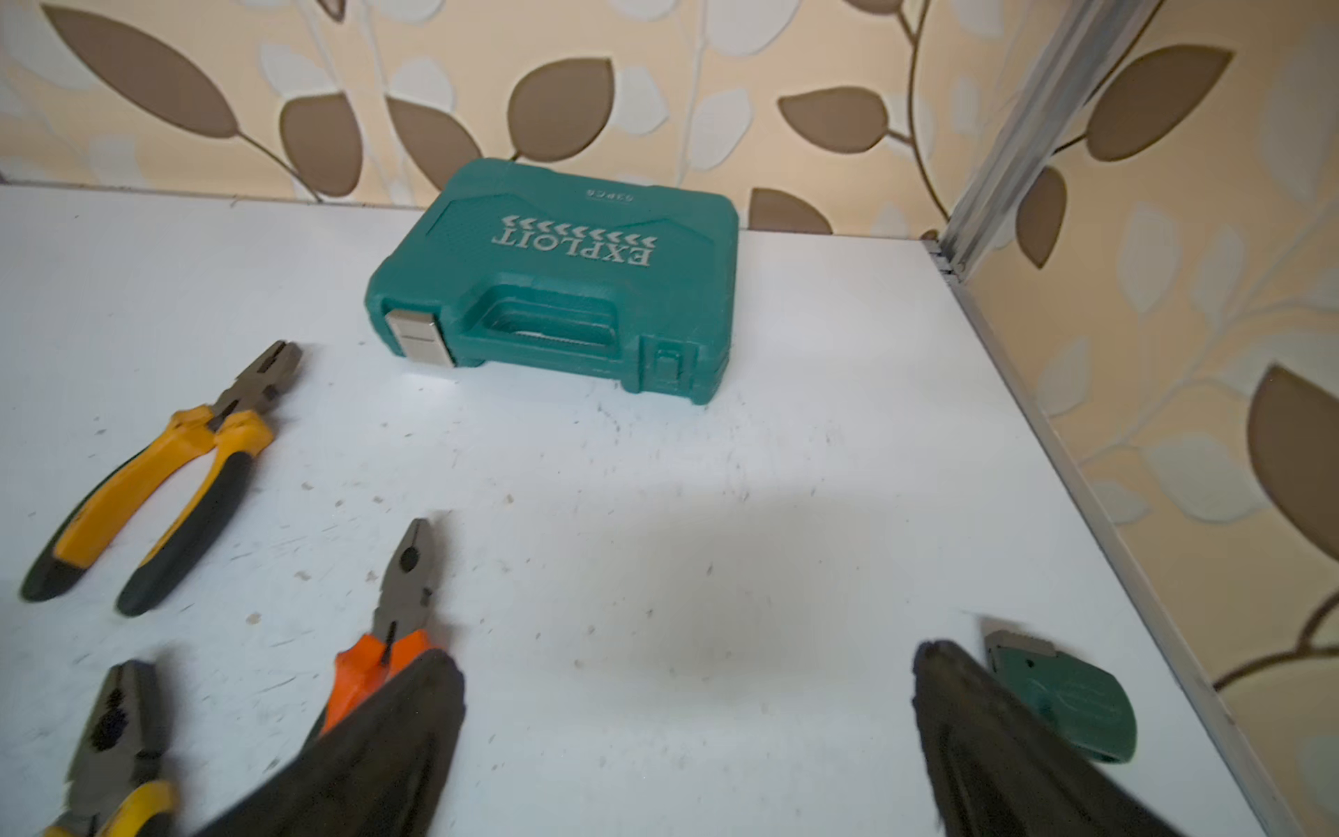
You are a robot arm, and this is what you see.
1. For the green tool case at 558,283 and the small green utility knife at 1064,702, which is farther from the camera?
the green tool case
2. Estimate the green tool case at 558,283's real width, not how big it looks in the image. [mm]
about 246 mm
